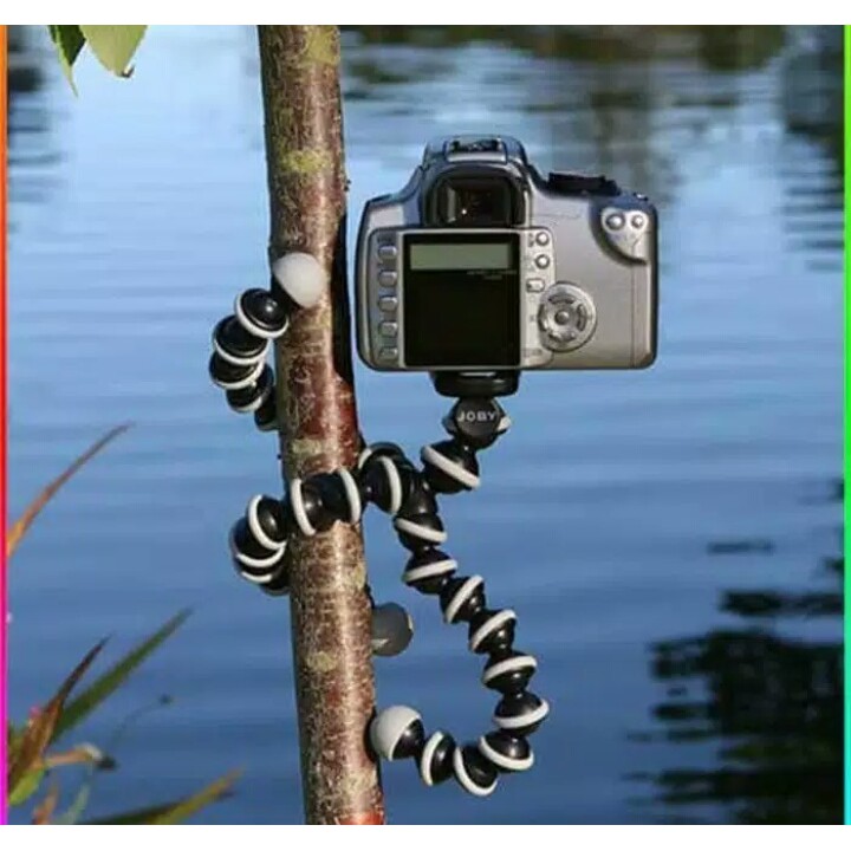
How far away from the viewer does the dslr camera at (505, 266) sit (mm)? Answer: around 1264 millimetres
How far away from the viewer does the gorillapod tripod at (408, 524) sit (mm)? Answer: around 1303 millimetres
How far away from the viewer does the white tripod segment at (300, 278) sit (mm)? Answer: around 1241 millimetres
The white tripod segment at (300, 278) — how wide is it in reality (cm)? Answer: around 2.3 centimetres
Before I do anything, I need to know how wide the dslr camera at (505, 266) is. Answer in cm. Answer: around 12.7 centimetres
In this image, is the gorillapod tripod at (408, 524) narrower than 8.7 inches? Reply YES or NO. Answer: YES
